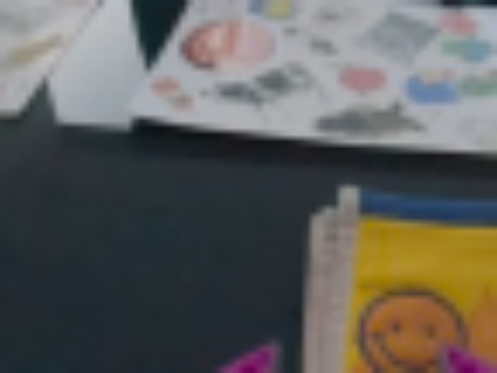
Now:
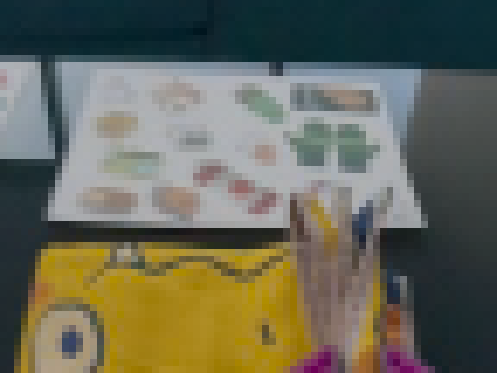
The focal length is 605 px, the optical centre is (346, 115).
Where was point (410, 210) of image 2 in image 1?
out of view
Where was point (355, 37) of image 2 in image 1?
out of view
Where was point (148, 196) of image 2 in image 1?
out of view
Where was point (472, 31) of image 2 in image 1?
out of view
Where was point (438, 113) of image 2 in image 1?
out of view
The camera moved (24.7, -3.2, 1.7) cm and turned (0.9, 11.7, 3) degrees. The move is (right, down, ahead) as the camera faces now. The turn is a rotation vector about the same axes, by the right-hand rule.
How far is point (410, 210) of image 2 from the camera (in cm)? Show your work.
Same point in image 1: out of view, so can't triangulate
Depth by eye ≈ 34.5 cm
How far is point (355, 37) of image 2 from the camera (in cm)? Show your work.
Same point in image 1: out of view, so can't triangulate
Depth by eye ≈ 79.8 cm
